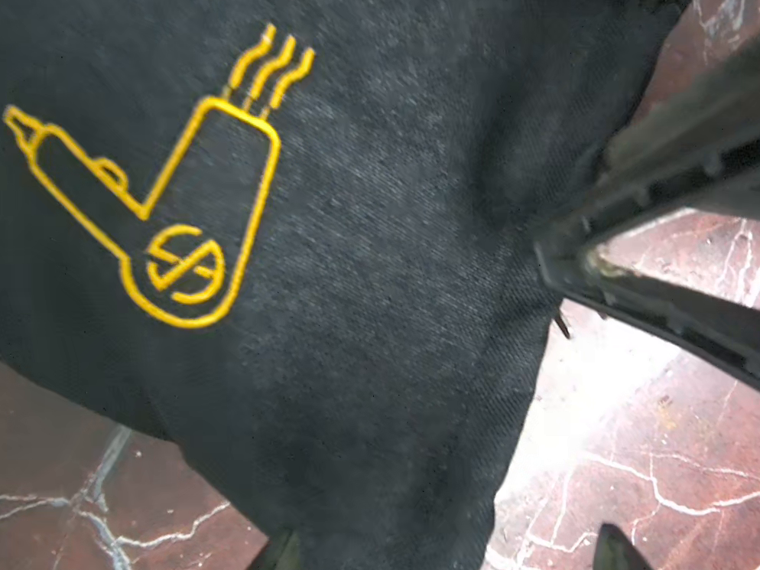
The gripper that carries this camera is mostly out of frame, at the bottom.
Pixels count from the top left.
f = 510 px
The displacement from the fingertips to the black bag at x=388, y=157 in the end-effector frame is 1.5cm to the left, 4.8cm up and 7.0cm forward.
